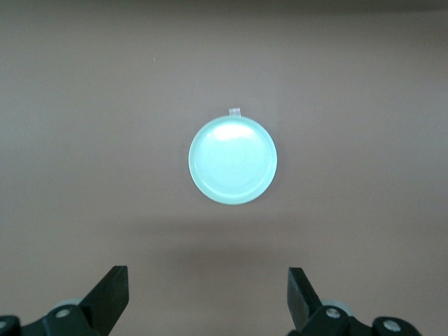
Question: Determine the axial distance between the fingertips and the green plate at pixel (232, 157). Give it in centimetres.
Answer: 42

Question: Which horizontal and vertical shift centers the end effector on the green plate at pixel (232, 157) in centimetres?
Answer: right by 2; up by 6

